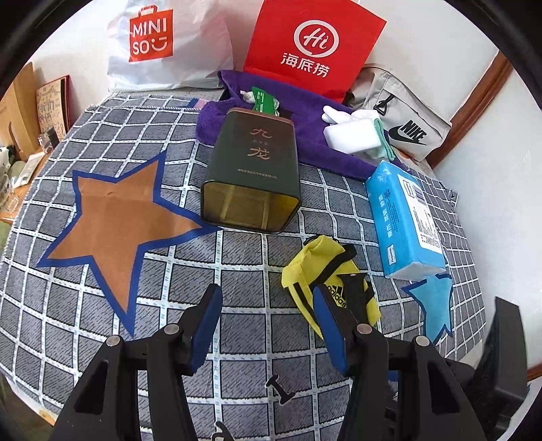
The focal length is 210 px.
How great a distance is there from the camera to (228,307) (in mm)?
162

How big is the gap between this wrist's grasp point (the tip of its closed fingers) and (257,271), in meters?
0.056

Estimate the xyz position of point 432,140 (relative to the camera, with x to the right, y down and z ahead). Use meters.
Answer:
(0.464, -0.267, 0.402)

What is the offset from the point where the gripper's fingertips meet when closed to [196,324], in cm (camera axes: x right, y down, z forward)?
(-3.0, 0.3, -5.2)

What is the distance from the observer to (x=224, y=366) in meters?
0.139

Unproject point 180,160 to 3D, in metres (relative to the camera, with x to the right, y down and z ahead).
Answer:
(-0.101, -0.087, 0.215)

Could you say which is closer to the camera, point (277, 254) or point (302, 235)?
point (277, 254)

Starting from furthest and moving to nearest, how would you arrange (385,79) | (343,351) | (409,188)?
(385,79) → (409,188) → (343,351)

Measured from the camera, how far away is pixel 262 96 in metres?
0.299

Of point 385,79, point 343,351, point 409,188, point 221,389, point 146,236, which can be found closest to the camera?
point 343,351

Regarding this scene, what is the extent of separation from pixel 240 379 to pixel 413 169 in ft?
1.835

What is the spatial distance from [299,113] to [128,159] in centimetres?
30.2

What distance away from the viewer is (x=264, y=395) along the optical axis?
134mm

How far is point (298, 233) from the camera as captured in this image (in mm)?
221

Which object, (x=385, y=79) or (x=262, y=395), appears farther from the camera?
(x=385, y=79)

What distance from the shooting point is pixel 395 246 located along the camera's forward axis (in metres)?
0.215

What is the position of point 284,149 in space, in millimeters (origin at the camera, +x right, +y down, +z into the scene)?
(15, -80, 182)

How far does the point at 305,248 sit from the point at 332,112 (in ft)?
0.934

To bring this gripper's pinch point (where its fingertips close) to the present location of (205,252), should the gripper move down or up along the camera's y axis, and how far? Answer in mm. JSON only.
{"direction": "up", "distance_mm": 20}

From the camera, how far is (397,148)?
0.450 meters

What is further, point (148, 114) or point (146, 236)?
point (148, 114)

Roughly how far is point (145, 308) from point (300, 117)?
14.51 inches

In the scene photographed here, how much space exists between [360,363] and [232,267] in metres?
0.140

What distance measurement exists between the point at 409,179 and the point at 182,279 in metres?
0.323

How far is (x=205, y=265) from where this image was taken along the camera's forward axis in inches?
6.90

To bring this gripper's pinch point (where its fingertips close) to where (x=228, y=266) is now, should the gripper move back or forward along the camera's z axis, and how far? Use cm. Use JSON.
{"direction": "forward", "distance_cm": 5.1}

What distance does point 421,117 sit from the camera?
1.170ft
